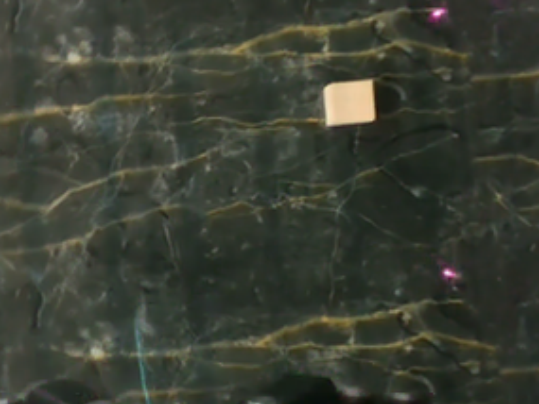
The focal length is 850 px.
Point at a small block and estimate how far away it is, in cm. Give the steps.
Position in the image: (348, 95)
Edges: (324, 105), (373, 101)
Span in pixels = sqrt((373 - 324)**2 + (105 - 101)**2) = 49 px
Actual span ~ 2.4 cm
Distance from the camera = focal length * actual span / span in pixels = 850 * 2.4 / 49 = 41.6 cm
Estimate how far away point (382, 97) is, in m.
0.426
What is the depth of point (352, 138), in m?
0.426
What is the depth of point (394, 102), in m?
0.427
